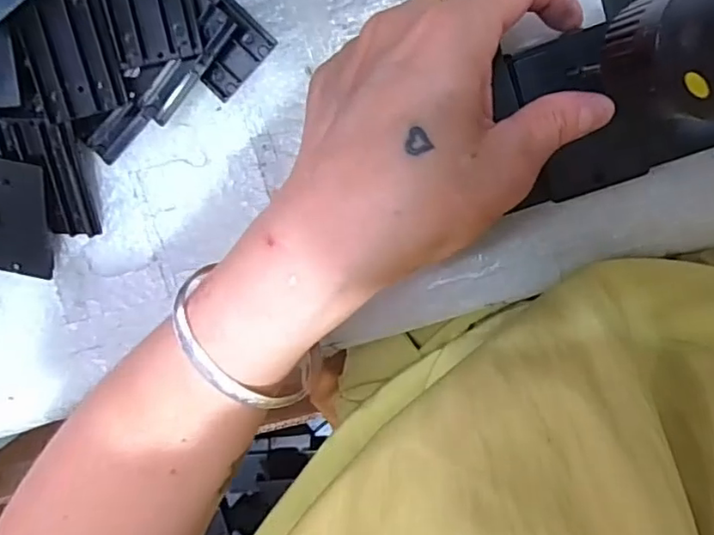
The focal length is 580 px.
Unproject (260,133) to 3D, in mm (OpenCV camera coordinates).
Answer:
(-42, -61, 259)

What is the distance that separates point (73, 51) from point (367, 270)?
0.535 ft

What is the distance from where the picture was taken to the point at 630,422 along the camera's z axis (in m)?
0.149

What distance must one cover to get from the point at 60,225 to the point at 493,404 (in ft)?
0.686

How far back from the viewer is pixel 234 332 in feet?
0.594

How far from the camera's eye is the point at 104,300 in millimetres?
289

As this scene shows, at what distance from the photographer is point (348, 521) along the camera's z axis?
0.594ft

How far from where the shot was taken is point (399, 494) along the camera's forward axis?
171 millimetres

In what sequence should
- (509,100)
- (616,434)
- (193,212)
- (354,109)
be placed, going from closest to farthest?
(616,434)
(354,109)
(509,100)
(193,212)

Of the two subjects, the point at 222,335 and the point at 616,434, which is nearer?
the point at 616,434

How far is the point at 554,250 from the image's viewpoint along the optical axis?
24.6 cm

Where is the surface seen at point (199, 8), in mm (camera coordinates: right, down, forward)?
(-64, -107, 235)

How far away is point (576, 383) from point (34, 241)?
9.57 inches

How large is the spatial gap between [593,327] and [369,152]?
0.094 metres

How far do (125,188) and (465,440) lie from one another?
19.3cm

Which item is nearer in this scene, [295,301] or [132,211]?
[295,301]

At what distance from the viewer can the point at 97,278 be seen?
0.288 metres

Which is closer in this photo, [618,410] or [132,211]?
[618,410]

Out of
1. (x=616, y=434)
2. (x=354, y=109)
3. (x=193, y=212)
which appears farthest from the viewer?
(x=193, y=212)

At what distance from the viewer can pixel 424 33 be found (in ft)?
0.538

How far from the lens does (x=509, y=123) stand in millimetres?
184

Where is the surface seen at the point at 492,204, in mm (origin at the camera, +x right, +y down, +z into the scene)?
(42, -20, 174)

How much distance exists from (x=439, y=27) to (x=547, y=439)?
0.119 m
